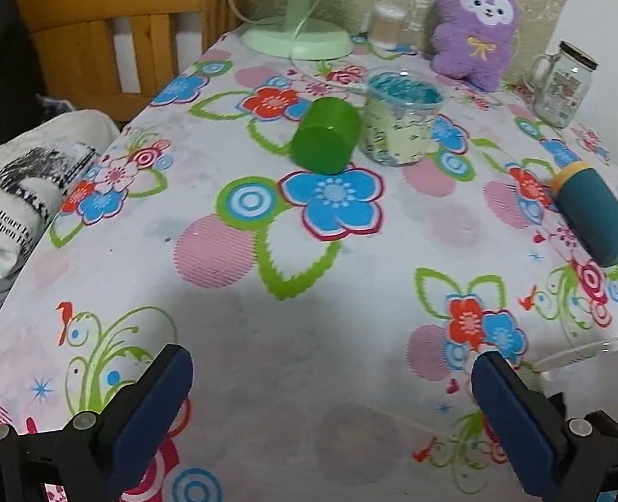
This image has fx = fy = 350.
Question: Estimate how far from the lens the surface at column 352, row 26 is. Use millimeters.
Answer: about 528 mm

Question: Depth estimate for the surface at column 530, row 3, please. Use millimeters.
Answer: about 403 mm

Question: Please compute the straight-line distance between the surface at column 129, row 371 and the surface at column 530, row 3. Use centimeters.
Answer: about 75 cm

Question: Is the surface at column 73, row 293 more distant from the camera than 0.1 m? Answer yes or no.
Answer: yes

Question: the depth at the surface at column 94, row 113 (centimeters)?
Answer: about 51 cm

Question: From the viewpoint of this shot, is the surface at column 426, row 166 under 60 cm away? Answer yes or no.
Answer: yes

